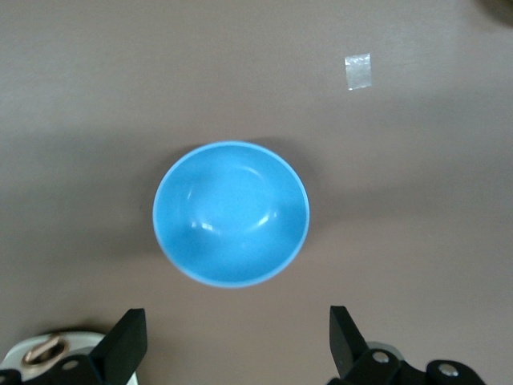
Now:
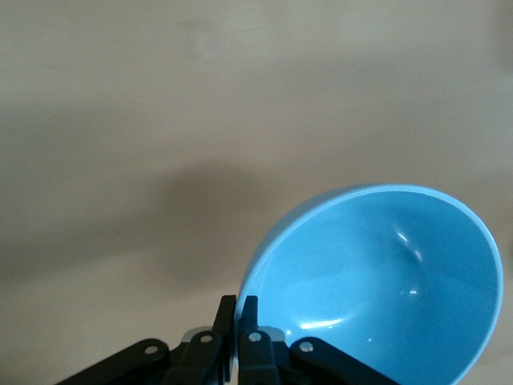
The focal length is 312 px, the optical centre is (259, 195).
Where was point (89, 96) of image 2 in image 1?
[271, 114]
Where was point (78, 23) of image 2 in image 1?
[275, 58]
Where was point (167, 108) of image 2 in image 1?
[329, 127]
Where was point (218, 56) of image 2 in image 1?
[378, 85]
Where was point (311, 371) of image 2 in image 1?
on the gripper
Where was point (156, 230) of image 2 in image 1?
hidden
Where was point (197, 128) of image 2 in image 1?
[351, 145]
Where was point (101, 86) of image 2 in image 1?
[282, 106]
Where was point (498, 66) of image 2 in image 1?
out of view
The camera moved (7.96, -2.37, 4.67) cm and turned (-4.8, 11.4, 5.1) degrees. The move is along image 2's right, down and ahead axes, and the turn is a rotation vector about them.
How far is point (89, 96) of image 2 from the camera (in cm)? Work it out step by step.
Match in image 1: (271, 114)
Lens distortion: small
Without the rotation = (271, 114) rotated by (4.8, -11.4, -5.1) degrees = (199, 86)
Disparity in x = 199 - 89 = 110 px
Pixels from centre = 199 - 259 = -60 px
Depth = (focal length × move right - pixels from centre × move ahead) / disparity = (312 × 7.96 - (-60) × 4.67) / 110 = (2483.52 - (-280.2)) / 110 = 2763.72 / 110 = 25.1 cm
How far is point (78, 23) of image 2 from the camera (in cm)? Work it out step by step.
Match in image 1: (275, 58)
Lens distortion: small
Without the rotation = (275, 58) rotated by (4.8, -11.4, -5.1) degrees = (198, 25)
Disparity in x = 198 - 78 = 120 px
Pixels from centre = 198 - 259 = -61 px
Depth = (focal length × move right - pixels from centre × move ahead) / disparity = (312 × 7.96 - (-61) × 4.67) / 120 = (2483.52 - (-284.87)) / 120 = 2768.39 / 120 = 23.1 cm
